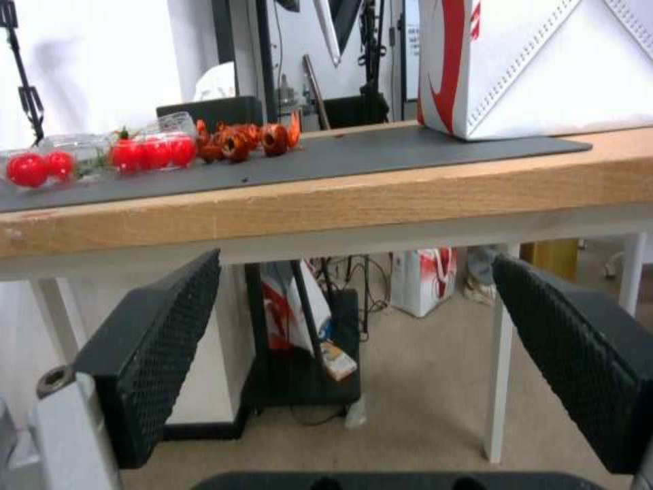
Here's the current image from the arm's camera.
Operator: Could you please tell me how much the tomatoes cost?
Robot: Sorry, I can't tell their price.
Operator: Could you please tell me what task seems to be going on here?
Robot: Possibly handling items on a table
Operator: Need to know if the tomatoes at x=152, y=152 is further from the camera than pixel x=509, y=80.
Robot: Yes
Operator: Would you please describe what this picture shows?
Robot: A gripper with two black textured fingers faces a wooden-edged table with a dark mat, on which there are red tomatoes in clear plastic, some shiny orange-brown objects and a white and red bag or box, with more items on the floor behind.
